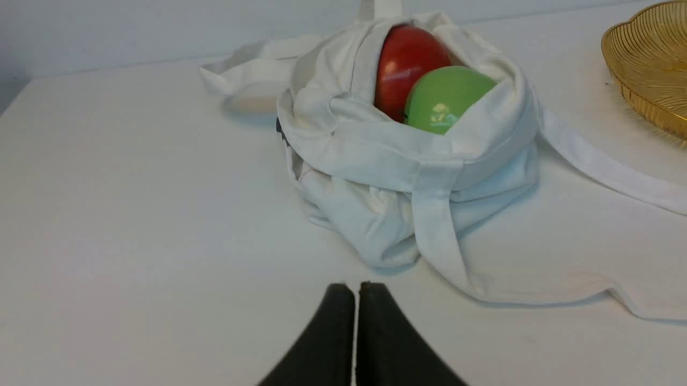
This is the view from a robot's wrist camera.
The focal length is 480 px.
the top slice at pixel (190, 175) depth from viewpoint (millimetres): Can't see any top slice
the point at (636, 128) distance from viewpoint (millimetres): 369
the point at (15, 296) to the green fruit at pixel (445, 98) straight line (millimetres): 296
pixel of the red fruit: (407, 59)
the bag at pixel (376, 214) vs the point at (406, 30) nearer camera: bag at pixel (376, 214)
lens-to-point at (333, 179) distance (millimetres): 297
